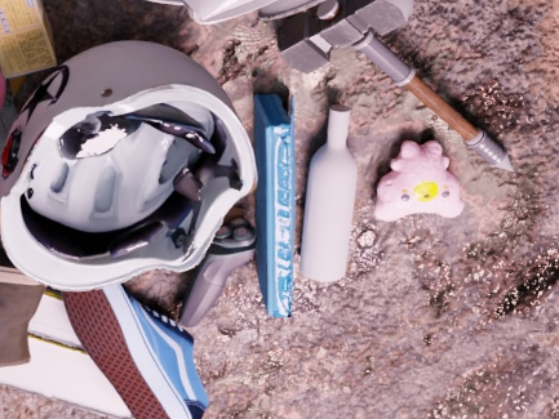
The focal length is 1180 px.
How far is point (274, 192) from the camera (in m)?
1.236
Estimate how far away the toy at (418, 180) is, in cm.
129.1
